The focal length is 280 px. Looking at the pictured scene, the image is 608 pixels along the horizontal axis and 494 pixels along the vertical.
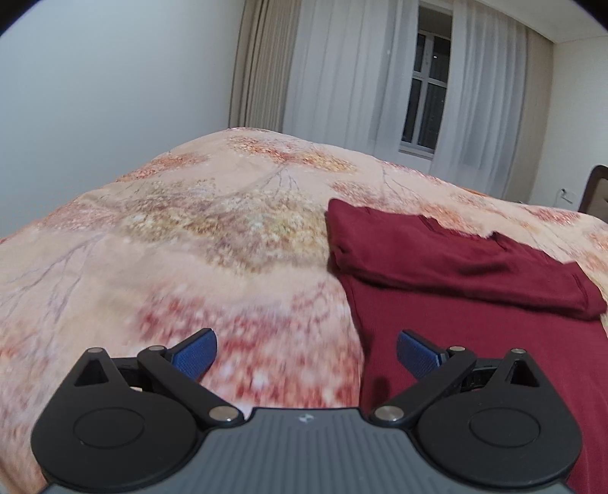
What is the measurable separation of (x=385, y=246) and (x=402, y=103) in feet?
8.304

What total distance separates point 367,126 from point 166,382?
8.840 ft

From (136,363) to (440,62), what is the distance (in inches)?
147.83

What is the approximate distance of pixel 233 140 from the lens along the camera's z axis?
59.6 centimetres

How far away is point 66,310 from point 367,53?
279.9 cm

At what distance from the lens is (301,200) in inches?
15.34

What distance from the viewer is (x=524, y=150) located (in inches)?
81.62

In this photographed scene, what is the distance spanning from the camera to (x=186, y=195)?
351 millimetres

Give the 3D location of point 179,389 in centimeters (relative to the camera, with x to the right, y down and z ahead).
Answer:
(-3.6, 3.5, 6.8)

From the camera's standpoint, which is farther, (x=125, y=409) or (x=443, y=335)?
(x=443, y=335)

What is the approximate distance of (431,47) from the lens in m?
2.386

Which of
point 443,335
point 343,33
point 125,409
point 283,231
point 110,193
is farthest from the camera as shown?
point 343,33

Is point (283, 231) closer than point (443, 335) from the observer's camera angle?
No

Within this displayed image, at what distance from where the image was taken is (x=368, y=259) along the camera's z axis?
266 mm

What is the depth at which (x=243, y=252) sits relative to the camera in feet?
0.835

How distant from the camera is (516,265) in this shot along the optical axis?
12.10 inches

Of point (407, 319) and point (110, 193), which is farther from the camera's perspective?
point (110, 193)

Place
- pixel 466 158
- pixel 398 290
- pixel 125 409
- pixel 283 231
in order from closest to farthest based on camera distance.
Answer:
pixel 125 409, pixel 398 290, pixel 283 231, pixel 466 158

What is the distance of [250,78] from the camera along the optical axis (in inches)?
87.71

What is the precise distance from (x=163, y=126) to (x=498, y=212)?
6.099 ft

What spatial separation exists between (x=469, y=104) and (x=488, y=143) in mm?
426

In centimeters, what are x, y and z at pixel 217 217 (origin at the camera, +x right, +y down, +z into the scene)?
(-10.0, -5.1, 30.4)

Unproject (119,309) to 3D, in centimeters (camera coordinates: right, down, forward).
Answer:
(-12.9, 3.2, 16.2)
